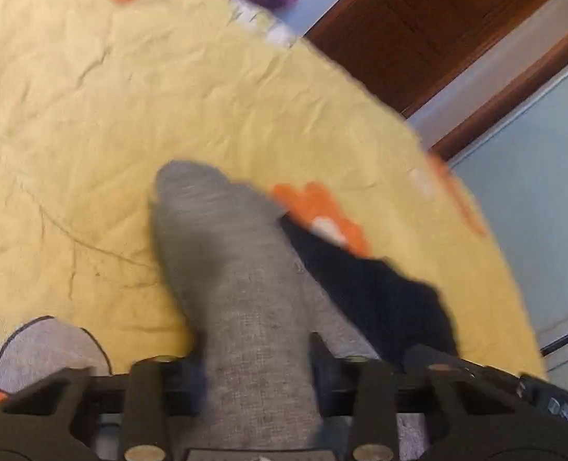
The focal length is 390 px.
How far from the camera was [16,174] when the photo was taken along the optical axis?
136 mm

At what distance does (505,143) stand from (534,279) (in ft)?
1.697

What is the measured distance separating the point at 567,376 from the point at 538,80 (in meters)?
0.991

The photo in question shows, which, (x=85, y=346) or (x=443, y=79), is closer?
(x=85, y=346)

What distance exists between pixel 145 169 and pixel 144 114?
0.046 meters

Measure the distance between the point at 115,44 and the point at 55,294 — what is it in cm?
19.2

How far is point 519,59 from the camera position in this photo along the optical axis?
193.0 centimetres

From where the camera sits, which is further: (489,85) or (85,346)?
(489,85)

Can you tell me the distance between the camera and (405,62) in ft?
7.258

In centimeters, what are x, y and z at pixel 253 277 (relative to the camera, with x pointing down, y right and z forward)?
(1.7, -1.1, 13.8)

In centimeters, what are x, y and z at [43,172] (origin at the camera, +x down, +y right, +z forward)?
(-2.7, -10.6, 14.7)

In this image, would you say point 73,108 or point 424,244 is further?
point 424,244

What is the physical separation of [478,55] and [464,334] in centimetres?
245.6

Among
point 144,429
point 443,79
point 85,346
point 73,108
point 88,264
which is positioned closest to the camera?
point 144,429

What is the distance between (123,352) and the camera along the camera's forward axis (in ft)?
0.422

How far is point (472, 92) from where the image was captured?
2.181 meters

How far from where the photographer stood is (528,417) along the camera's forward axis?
0.062m

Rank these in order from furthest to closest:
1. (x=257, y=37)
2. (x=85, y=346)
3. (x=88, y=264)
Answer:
(x=257, y=37)
(x=88, y=264)
(x=85, y=346)

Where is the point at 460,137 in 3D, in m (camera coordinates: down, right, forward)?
(-0.350, 0.659, 1.320)

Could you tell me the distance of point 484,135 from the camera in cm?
126.7

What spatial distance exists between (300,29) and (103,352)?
231.8cm

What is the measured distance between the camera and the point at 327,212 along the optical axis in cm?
29.3

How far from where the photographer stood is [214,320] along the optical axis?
0.409ft
